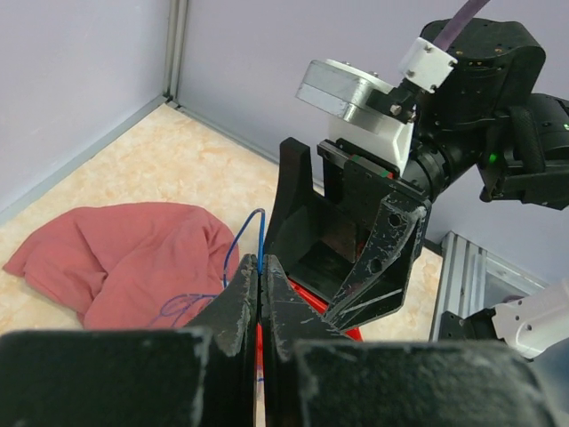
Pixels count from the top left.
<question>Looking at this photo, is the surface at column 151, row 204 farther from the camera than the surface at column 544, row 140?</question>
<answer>yes</answer>
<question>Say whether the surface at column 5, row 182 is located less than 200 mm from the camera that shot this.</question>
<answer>no</answer>
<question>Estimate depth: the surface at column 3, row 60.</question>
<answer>478 mm</answer>
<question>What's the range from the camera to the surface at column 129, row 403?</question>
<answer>29 mm</answer>
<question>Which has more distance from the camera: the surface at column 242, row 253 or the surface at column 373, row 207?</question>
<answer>the surface at column 242, row 253</answer>
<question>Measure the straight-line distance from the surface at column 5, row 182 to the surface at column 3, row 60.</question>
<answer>201 mm</answer>
